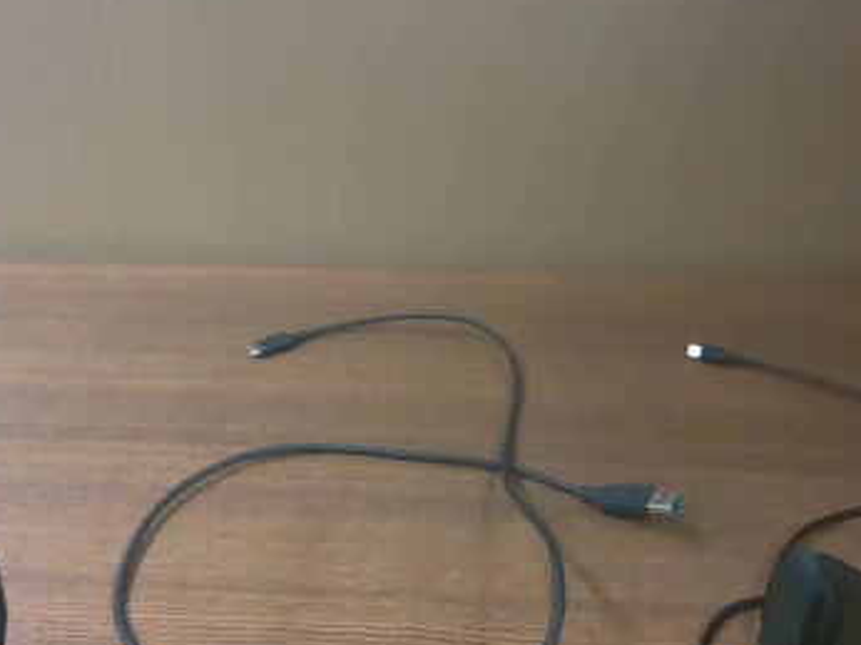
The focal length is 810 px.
distance from camera to the small plug at [630, 501]?
about 376 mm

The gripper must shift which way to line up with the small plug at [630, 501], left or right?
right

